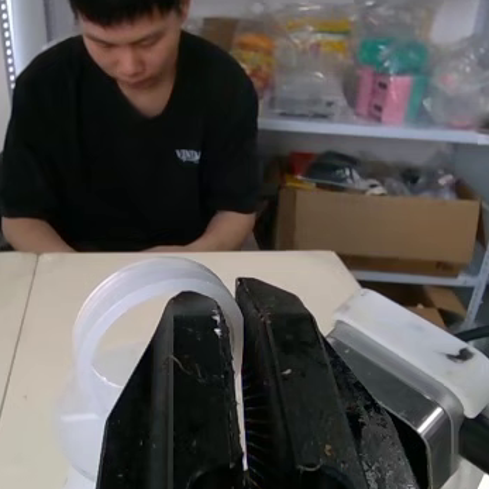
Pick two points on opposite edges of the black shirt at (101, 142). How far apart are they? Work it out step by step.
Real size ~ 45.0 cm
Endpoints: (6, 144), (255, 139)
Size in pixels = sqrt((255 - 6)**2 + (144 - 139)**2) = 249 px
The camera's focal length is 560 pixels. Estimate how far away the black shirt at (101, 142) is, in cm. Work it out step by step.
Distance from the camera = focal length * real size / size in pixels = 560 * 45.0 / 249 = 101.2 cm
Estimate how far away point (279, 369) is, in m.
0.069
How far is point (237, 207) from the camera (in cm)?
107.9
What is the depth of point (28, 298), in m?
0.621
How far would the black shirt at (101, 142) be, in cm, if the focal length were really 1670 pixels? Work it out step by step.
Distance from the camera = focal length * real size / size in pixels = 1670 * 45.0 / 249 = 301.8 cm
